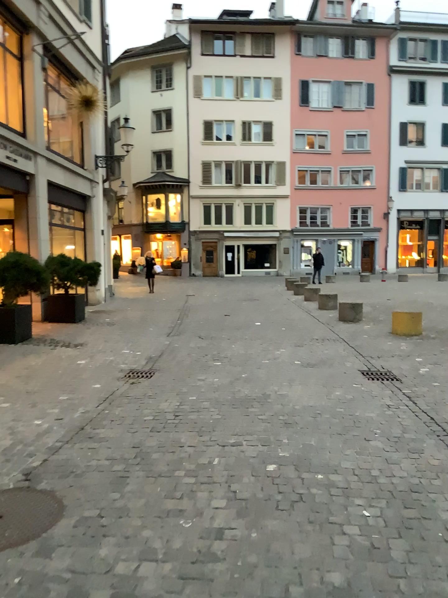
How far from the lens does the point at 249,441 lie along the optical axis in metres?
3.83

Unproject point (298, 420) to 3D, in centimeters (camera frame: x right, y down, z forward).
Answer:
(66, 111, 432)

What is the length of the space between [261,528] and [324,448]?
124 centimetres

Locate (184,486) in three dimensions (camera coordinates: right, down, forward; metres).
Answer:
(-0.24, 1.20, 3.09)

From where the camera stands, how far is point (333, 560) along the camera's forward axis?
2268 mm

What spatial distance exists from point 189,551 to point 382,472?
4.92ft

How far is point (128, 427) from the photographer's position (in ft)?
13.9

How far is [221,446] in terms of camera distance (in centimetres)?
375

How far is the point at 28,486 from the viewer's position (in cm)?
319

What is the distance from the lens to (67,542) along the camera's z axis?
2508mm

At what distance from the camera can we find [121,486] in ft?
10.2

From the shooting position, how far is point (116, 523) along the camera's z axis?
266cm

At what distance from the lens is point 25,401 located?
4.97 meters

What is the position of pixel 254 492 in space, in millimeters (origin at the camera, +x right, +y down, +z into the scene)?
(186, 1190, 2963)
